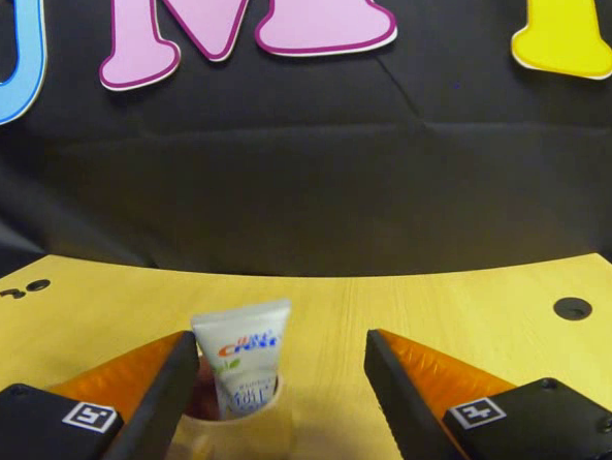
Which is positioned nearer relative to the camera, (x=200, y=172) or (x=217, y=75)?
(x=217, y=75)

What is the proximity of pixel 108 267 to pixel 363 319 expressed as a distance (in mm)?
469

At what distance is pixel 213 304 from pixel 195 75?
0.318 metres

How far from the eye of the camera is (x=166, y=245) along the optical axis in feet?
1.571

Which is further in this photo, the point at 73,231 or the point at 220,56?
the point at 73,231

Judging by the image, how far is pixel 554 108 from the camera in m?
0.286

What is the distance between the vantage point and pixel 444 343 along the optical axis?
28.4 centimetres

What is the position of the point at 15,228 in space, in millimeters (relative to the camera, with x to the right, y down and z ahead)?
(-636, 25, 528)

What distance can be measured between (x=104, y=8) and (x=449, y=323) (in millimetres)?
565

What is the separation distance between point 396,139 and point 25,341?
550 mm

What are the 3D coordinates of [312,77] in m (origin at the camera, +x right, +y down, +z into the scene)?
(0.009, -0.174, 0.303)

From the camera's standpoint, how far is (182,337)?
13.9cm

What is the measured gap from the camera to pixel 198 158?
1.216 feet

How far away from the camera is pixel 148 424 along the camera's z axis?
74mm

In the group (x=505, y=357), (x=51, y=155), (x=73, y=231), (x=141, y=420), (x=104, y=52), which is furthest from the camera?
(x=73, y=231)

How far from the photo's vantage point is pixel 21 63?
0.942 ft

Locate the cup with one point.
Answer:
(234, 443)

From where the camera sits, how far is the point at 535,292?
12.56 inches
